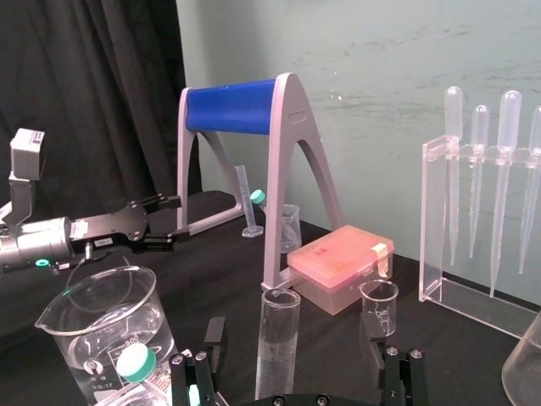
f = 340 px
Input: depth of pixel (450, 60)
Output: 59.4 centimetres
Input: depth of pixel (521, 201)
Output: 57.6 centimetres
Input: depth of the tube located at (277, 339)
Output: 14.6 centimetres
